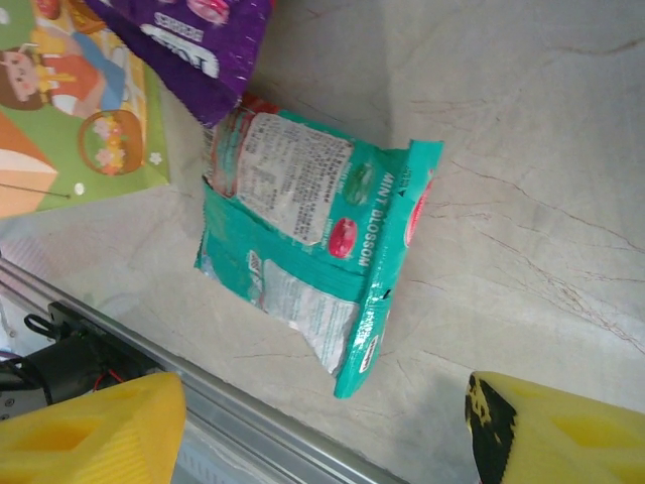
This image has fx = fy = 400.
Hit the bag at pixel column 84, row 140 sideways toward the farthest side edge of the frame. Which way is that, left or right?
right
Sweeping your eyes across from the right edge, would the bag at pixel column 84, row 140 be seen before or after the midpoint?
after
